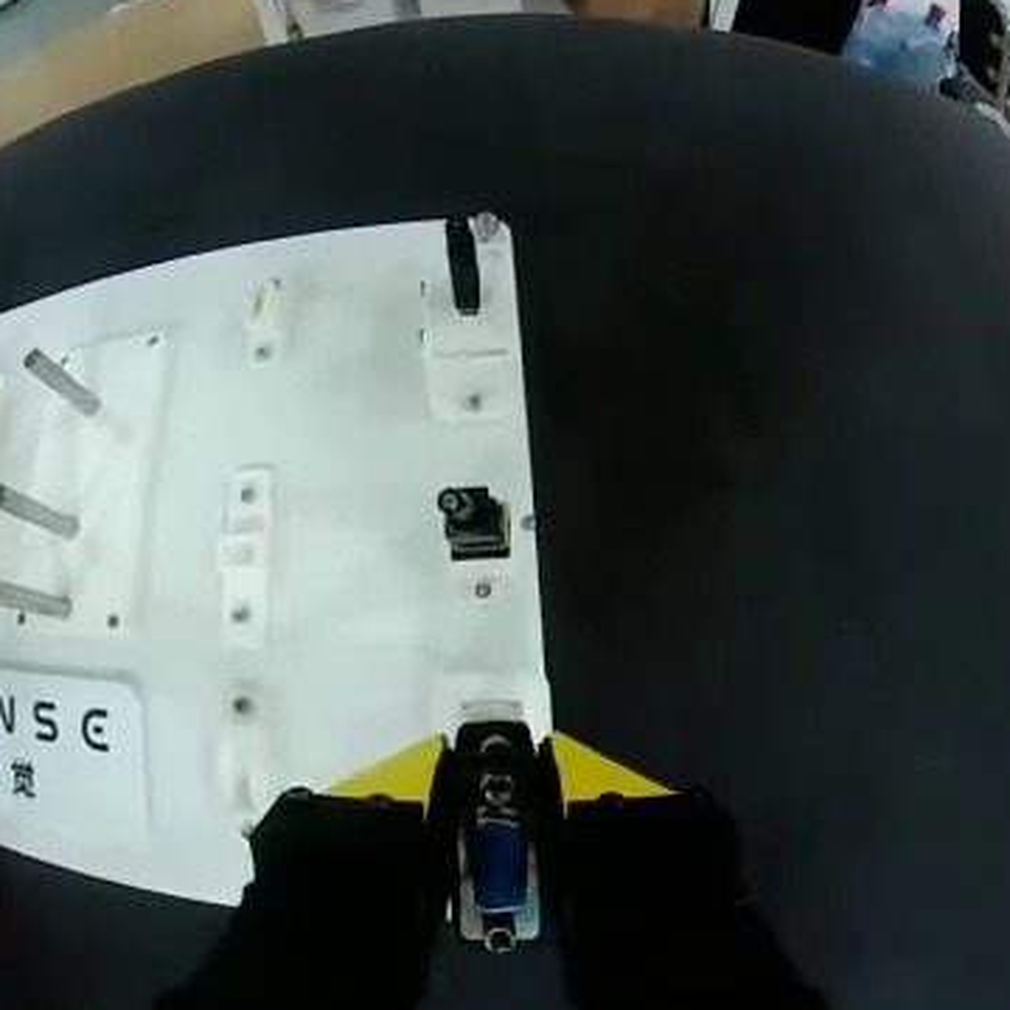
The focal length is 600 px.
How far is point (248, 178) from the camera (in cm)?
23.2
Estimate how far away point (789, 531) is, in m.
0.19
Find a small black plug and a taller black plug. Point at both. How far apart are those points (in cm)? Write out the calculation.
Small black plug: pixel (469, 523), depth ≈ 16.0 cm
Taller black plug: pixel (464, 262), depth ≈ 16.1 cm
Difference in the image plane ≈ 7.7 cm
Depth difference = 16.1 - 16.0 = 0.1 cm
Total distance = sqrt(difference in the image plane^2 + depth difference^2) = sqrt(7.7^2 + 0.1^2) = 7.7 cm
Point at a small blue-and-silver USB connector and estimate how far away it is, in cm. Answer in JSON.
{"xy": [497, 859], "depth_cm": 9.2}
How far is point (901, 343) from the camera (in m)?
0.21
